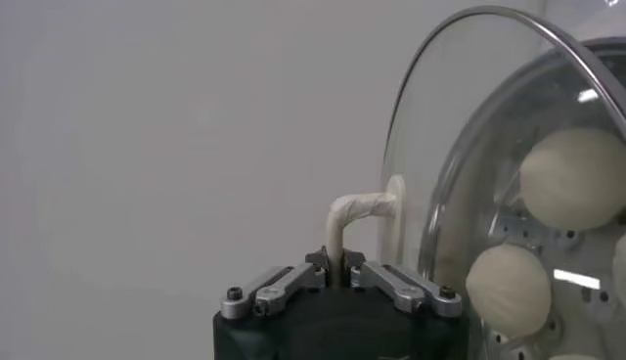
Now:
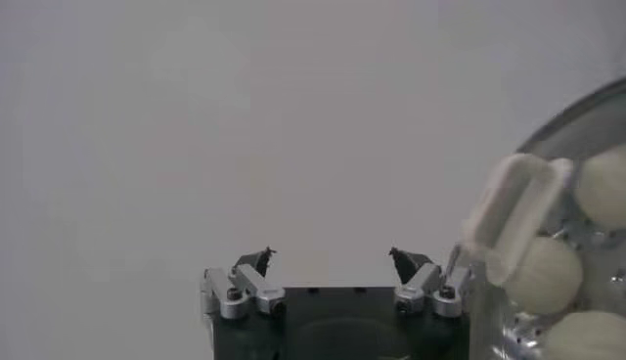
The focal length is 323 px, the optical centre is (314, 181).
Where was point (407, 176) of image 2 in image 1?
[356, 185]
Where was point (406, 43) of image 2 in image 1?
[302, 45]
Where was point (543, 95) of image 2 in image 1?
[464, 43]
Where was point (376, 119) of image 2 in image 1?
[302, 140]
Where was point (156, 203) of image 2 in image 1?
[114, 317]
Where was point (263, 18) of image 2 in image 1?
[140, 79]
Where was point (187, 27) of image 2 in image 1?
[63, 123]
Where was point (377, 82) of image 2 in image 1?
[287, 100]
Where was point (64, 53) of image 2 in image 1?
out of view
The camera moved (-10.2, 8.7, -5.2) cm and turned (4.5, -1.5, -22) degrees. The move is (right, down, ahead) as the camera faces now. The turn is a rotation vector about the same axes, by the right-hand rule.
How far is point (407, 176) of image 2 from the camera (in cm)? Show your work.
In image 1: (356, 185)
Lens distortion: small
Without the rotation = (356, 185) rotated by (-4.5, 1.5, 22) degrees = (355, 227)
Shift in x = 355 − 407 = -52 px
Pixels from centre = 355 − 314 = 41 px
Depth = (focal length × move right − pixels from centre × move ahead) ÷ shift = (323 × (-10.2) − 41 × (-5.2)) ÷ (-52) = (-3294.6 − (-213.2)) ÷ (-52) = -3081.4 ÷ (-52) = 59.3 cm
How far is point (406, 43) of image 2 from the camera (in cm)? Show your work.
In image 1: (302, 45)
Lens distortion: small
Without the rotation = (302, 45) rotated by (-4.5, 1.5, 22) degrees = (356, 80)
Shift in x = 356 − 406 = -50 px
Pixels from centre = 356 − 314 = 42 px
Depth = (focal length × move right − pixels from centre × move ahead) ÷ shift = (323 × (-10.2) − 42 × (-5.2)) ÷ (-50) = (-3294.6 − (-218.4)) ÷ (-50) = -3076.2 ÷ (-50) = 61.5 cm
